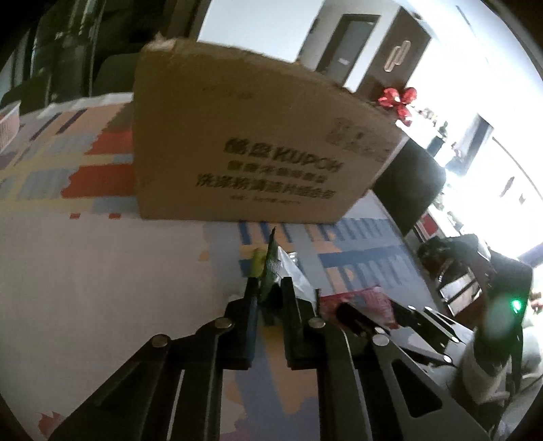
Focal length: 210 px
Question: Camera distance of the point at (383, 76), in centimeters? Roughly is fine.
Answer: 166

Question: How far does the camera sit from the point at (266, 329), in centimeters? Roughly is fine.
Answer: 15

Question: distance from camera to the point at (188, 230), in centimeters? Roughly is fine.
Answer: 19

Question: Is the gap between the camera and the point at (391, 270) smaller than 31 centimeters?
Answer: Yes

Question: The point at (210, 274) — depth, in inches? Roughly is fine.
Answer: 7

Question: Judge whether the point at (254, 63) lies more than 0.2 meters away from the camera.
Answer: No

